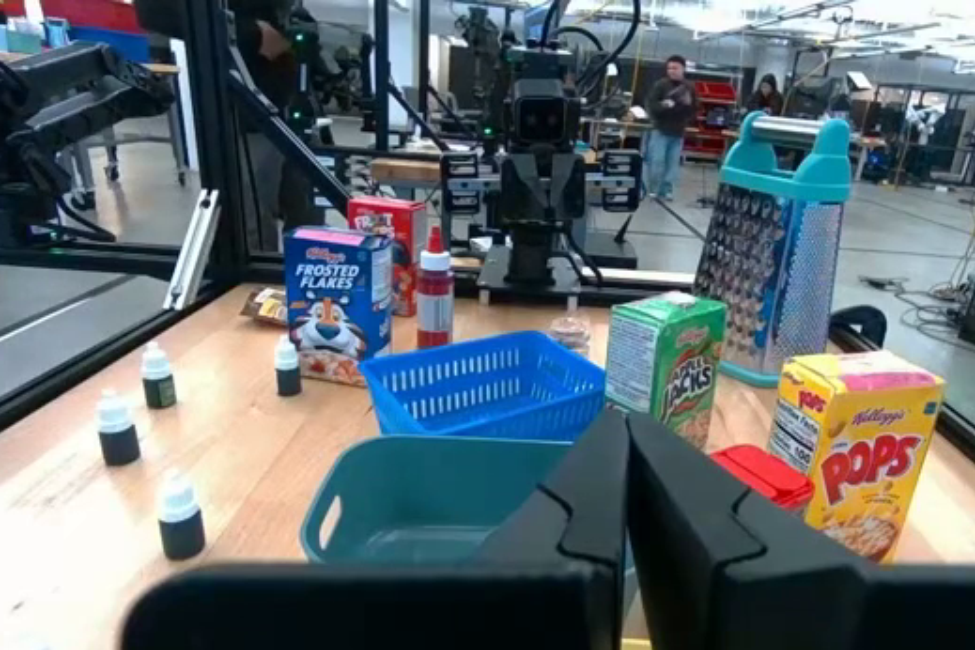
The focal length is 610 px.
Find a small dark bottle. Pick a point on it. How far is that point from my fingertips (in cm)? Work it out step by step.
Where the fingertips would meet: at (631, 439), depth ≈ 10.9 cm
Small dark bottle: at (181, 517), depth ≈ 30.8 cm
Forward = object depth − fingertip depth = 30.8 − 10.9 = 19.9 cm
Right of the fingertips ≈ -20.9 cm
Down from the fingertips ≈ 7.4 cm
Total distance = √(forward² + right² + down²) = √(19.9² + (-20.9)² + 7.4²) = 29.8 cm
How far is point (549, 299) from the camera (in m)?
0.75
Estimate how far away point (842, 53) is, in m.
3.88
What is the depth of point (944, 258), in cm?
435.7
